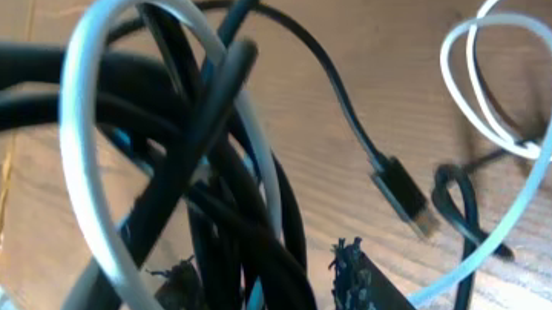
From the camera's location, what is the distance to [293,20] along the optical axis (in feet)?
1.13

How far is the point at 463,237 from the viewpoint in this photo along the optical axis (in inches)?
9.83

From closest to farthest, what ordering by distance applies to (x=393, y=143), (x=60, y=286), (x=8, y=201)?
(x=393, y=143) < (x=60, y=286) < (x=8, y=201)

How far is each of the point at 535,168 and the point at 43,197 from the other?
65.4 centimetres

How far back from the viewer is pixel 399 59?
280 millimetres

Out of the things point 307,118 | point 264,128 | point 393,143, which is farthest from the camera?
point 264,128

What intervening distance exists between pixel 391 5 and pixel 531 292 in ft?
0.54

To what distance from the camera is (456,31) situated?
0.25 m

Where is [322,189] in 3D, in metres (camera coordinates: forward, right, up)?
(0.318, 0.029, -0.021)

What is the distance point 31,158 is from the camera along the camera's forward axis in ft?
2.48

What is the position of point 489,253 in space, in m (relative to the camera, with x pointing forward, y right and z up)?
(0.240, 0.099, -0.046)

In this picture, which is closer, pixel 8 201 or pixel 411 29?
pixel 411 29

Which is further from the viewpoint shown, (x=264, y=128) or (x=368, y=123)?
(x=264, y=128)

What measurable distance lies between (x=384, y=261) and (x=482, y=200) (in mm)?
66

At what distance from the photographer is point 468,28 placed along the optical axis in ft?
0.82

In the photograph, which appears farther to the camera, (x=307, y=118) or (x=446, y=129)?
(x=307, y=118)

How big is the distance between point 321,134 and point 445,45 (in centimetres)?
9.6

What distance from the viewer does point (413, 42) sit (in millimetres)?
275

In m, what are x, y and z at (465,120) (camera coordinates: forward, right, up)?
(0.251, 0.094, 0.018)

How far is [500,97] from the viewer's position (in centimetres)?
23.9

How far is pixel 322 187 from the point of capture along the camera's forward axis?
1.044ft

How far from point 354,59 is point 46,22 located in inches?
24.14

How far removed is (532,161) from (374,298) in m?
0.18
